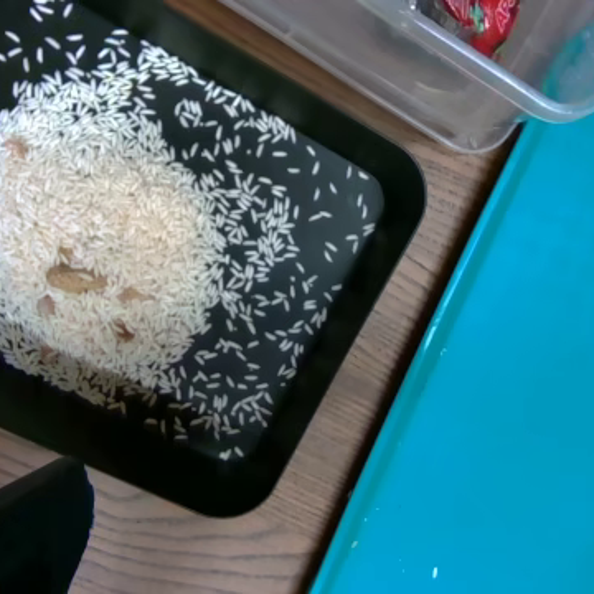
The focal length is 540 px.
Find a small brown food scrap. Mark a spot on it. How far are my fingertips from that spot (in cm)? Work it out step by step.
Where the fingertips would meet: at (344, 488), depth ≈ 9.5 cm
Small brown food scrap: at (71, 279), depth ≈ 25.2 cm
Forward = object depth − fingertip depth = 25.2 − 9.5 = 15.7 cm
Right of the fingertips ≈ -13.1 cm
Down from the fingertips ≈ -4.3 cm
Total distance = √(forward² + right² + down²) = √(15.7² + (-13.1)² + (-4.3)²) = 20.9 cm
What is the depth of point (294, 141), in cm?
26.0
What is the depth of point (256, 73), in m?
0.24
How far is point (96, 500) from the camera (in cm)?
27.2
